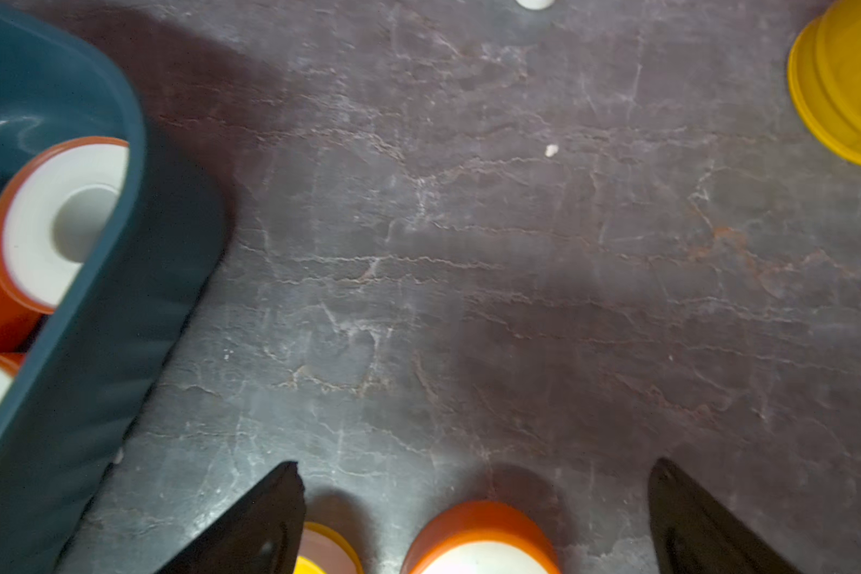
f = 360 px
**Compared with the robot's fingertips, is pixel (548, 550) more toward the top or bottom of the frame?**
Pixel (548, 550) is nearer the bottom of the frame than the robot's fingertips.

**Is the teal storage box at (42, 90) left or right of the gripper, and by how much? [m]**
From here, 0.200 m to the left.

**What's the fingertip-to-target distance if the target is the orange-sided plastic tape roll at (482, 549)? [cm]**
I'd put it at 6.0 cm.

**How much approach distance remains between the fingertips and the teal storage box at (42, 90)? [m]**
Roughly 0.122 m.

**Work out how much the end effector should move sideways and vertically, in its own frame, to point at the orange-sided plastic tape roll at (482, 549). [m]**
The gripper should go 0.004 m to the right and 0.057 m down.

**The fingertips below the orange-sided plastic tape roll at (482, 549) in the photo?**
No.

